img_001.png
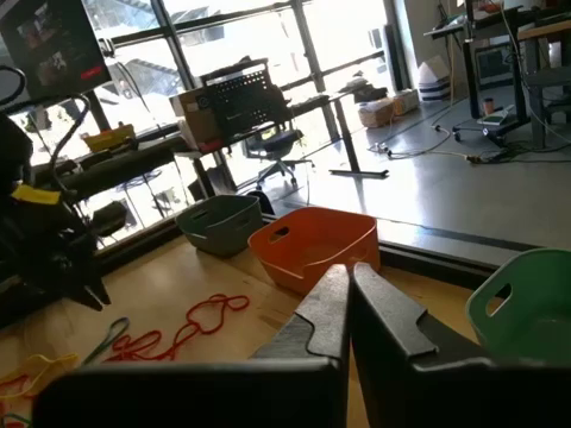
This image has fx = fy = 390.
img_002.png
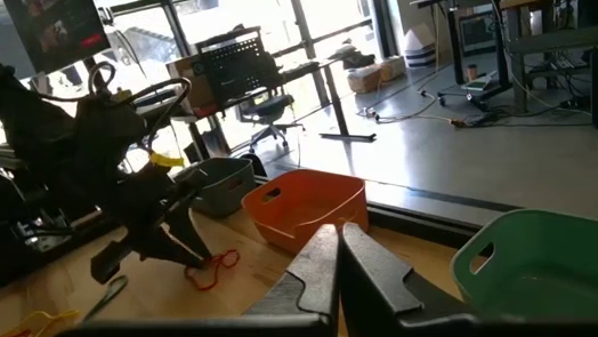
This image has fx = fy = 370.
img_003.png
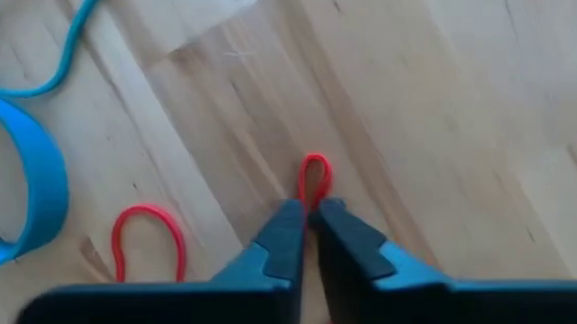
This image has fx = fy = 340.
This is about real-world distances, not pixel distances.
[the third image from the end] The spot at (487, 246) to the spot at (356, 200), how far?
126.1 centimeters

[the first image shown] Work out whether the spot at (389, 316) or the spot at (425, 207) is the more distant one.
the spot at (425, 207)

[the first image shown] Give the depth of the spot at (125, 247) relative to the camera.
76.6 centimeters

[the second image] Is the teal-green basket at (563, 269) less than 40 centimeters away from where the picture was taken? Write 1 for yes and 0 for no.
1

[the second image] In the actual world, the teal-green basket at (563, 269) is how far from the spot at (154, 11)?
393.2 centimeters

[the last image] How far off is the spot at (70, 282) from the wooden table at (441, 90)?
13.3 centimeters

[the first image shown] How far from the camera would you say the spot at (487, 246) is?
185.4 centimeters

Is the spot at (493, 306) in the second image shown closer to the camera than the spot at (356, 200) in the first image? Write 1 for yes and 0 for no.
1

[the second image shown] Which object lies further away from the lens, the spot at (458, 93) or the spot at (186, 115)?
the spot at (458, 93)

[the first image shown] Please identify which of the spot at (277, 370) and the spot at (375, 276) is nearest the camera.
the spot at (277, 370)

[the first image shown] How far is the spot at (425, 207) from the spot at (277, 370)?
262.6 centimeters

